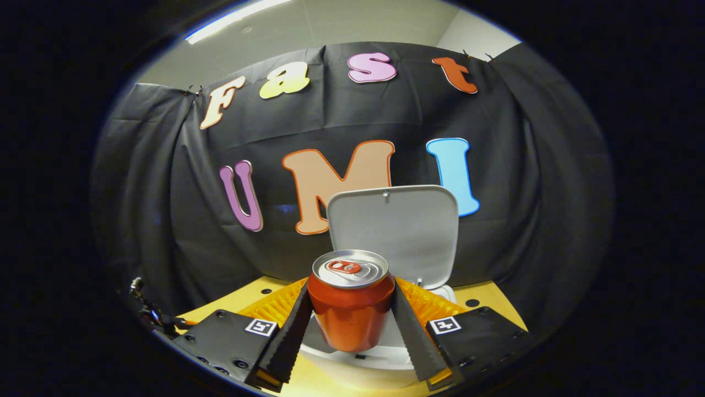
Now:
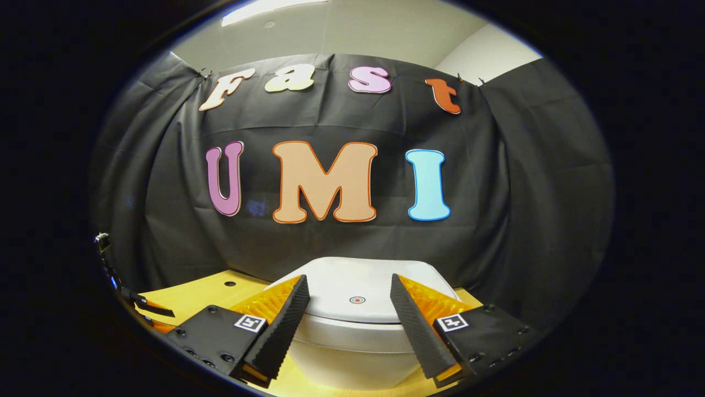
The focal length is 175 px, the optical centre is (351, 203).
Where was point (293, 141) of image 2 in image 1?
[301, 151]
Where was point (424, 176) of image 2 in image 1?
[449, 168]
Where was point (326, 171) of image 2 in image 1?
[342, 177]
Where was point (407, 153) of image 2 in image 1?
[428, 144]
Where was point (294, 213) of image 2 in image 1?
[317, 224]
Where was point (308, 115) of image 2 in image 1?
[312, 118]
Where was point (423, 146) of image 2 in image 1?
[444, 134]
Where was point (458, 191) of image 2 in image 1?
[486, 180]
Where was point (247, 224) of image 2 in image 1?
[273, 237]
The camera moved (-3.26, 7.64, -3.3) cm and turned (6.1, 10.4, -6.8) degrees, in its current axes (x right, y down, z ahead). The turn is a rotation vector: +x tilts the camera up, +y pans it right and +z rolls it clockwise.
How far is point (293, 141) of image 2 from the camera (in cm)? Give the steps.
Same point in image 1: (301, 151)
Lens distortion: too large to triangulate
Depth by eye ≈ 52.6 cm
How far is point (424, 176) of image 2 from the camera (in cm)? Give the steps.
Same point in image 1: (449, 168)
Lens distortion: too large to triangulate
Depth by eye ≈ 60.1 cm
